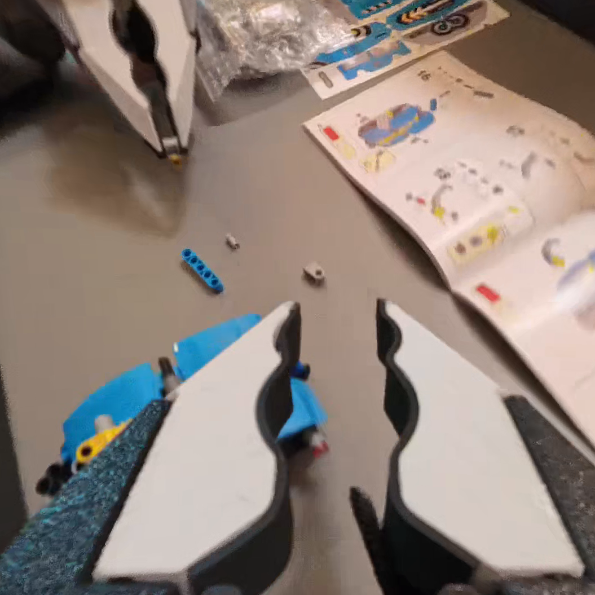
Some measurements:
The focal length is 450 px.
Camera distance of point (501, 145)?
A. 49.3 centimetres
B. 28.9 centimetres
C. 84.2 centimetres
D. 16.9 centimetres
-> B.
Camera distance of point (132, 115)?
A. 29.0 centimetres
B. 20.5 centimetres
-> A.
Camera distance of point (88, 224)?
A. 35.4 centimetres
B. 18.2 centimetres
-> A.
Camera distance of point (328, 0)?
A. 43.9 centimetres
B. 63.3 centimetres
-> A.
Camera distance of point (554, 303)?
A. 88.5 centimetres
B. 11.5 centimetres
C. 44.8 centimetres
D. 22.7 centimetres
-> D.
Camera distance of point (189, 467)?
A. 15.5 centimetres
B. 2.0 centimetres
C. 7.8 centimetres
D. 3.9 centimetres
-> C.
